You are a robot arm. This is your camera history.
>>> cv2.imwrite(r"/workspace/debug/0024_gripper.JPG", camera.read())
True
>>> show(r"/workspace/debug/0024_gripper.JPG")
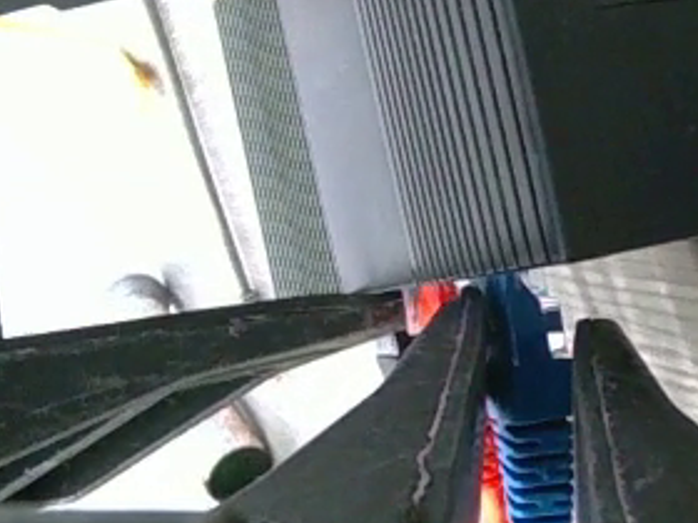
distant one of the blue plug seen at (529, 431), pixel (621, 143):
blue plug seen at (529, 431)
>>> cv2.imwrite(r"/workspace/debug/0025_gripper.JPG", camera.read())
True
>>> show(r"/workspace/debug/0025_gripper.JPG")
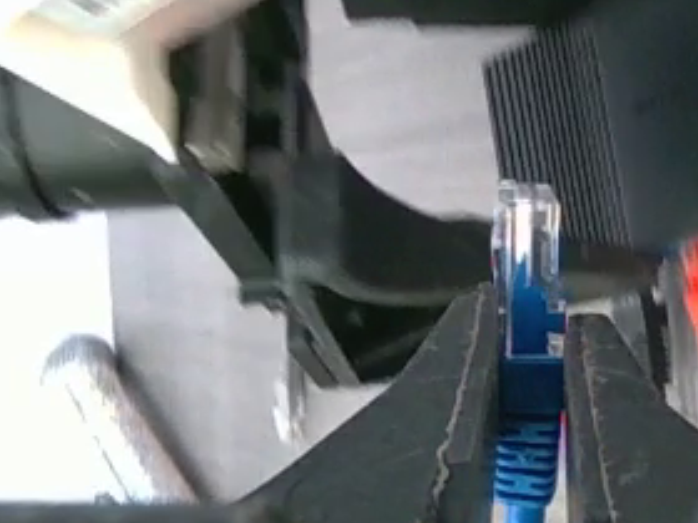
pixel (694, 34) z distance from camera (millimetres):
231
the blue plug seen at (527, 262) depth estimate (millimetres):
146
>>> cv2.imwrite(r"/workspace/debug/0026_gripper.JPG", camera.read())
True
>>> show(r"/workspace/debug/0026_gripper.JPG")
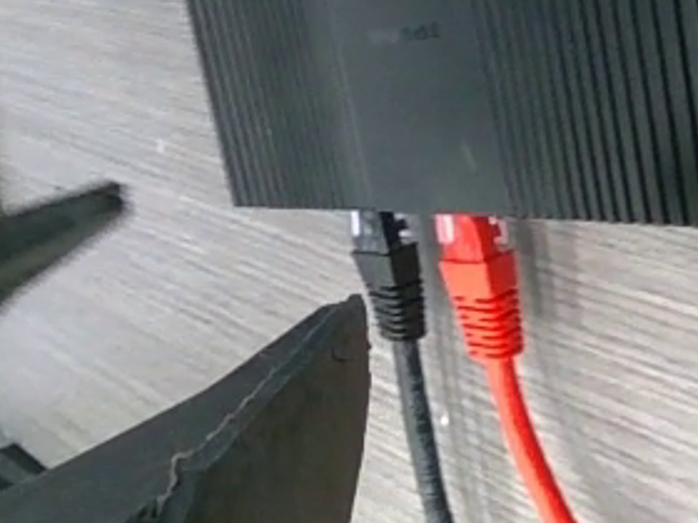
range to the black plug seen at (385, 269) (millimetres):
236
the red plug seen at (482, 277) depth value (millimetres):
210
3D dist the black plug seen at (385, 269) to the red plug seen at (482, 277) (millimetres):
32
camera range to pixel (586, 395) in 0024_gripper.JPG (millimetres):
108
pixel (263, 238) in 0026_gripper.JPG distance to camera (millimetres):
305
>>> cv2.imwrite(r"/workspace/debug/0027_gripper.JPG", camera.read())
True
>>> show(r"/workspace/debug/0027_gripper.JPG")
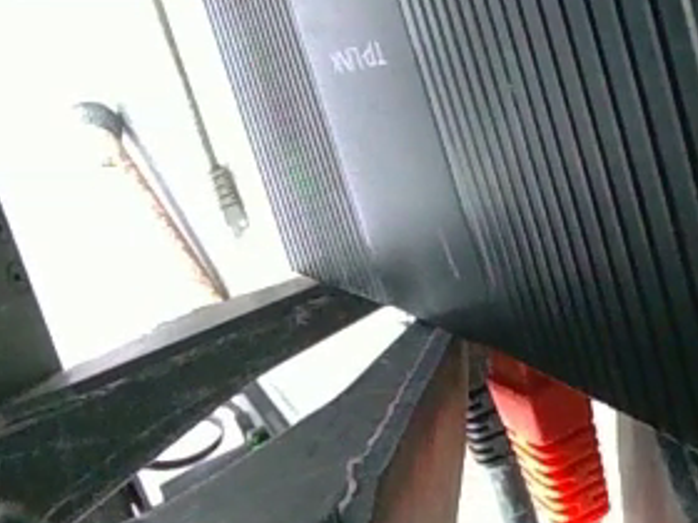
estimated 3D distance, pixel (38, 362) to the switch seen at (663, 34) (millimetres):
166
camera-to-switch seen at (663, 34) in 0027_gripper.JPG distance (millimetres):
65
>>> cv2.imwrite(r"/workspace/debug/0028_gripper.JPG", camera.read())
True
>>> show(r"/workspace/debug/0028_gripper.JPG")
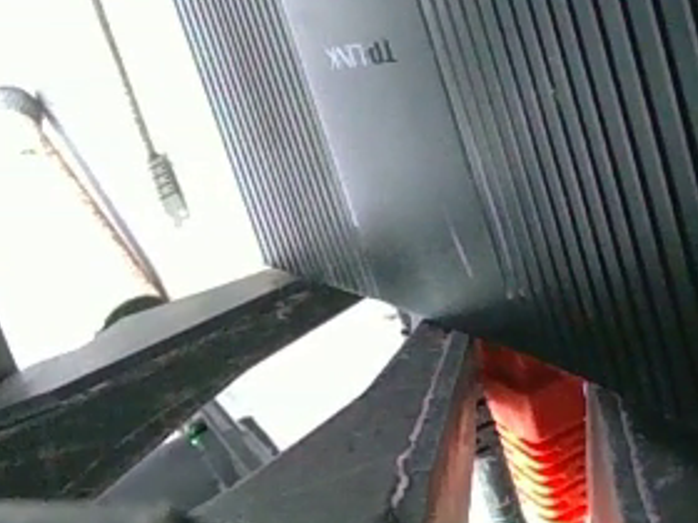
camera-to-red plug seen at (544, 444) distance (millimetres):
137
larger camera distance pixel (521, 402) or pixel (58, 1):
pixel (58, 1)
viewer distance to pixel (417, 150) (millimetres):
115
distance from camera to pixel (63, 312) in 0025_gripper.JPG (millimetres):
850
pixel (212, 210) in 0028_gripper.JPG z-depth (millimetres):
375
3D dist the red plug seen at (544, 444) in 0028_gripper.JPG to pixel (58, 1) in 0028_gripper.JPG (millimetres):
378
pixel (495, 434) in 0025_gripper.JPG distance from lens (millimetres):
126
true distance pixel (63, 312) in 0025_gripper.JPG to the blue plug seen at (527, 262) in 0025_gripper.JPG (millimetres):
742
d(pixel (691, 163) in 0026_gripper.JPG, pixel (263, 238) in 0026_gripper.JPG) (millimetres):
172
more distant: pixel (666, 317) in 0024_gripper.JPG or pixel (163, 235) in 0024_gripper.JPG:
pixel (163, 235) in 0024_gripper.JPG
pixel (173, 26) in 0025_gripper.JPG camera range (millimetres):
176
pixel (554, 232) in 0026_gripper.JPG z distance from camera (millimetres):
214
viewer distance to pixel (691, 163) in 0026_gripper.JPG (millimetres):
149
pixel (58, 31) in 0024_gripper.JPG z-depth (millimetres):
751
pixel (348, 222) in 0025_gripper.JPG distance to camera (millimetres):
190
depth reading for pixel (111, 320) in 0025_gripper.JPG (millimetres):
825
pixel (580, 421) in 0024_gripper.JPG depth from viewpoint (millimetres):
111
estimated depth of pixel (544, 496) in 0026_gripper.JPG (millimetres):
221
